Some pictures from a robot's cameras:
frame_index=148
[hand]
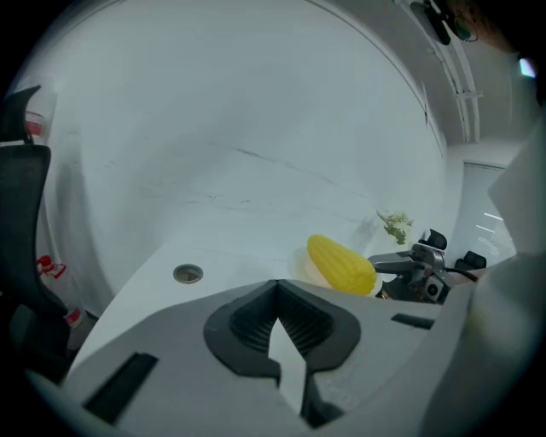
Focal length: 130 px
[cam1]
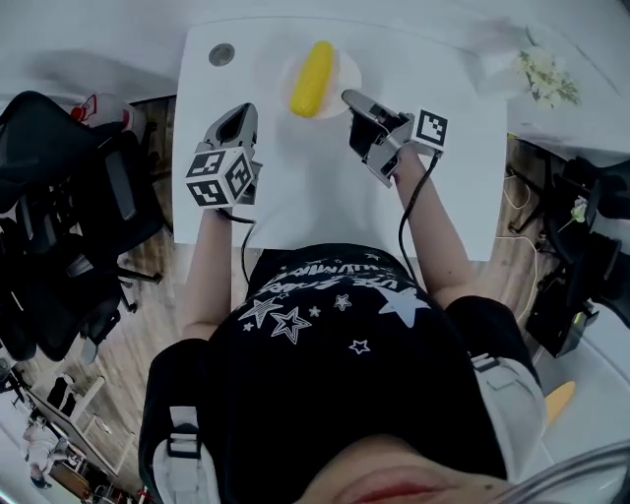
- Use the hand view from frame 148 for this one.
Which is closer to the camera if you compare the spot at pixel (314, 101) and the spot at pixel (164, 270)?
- the spot at pixel (164, 270)
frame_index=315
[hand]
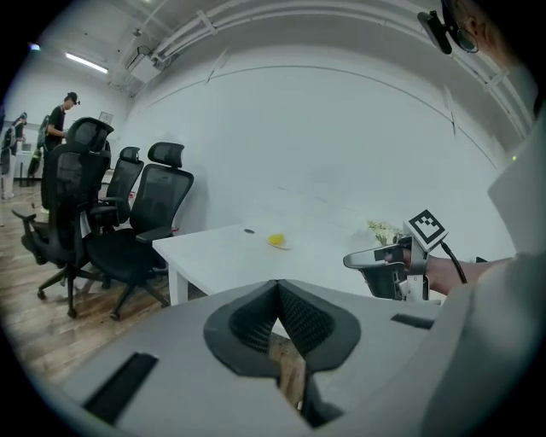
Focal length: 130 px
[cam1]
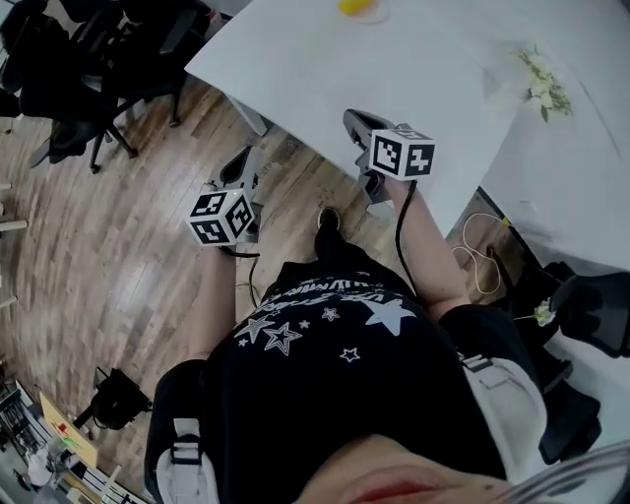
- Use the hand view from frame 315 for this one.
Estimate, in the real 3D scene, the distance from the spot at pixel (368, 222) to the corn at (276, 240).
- 510mm
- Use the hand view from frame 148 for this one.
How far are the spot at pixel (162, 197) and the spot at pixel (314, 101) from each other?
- 554mm
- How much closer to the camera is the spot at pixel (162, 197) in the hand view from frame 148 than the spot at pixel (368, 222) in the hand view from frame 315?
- 307mm
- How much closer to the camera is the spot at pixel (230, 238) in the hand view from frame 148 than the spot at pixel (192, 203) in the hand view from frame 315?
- 675mm
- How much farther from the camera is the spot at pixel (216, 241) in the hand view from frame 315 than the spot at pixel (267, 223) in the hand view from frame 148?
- 109mm
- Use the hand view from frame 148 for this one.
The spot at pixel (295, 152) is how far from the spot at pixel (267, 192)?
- 150mm
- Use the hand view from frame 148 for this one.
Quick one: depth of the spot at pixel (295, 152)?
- 362mm
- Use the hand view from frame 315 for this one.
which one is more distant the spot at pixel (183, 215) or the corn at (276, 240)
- the spot at pixel (183, 215)
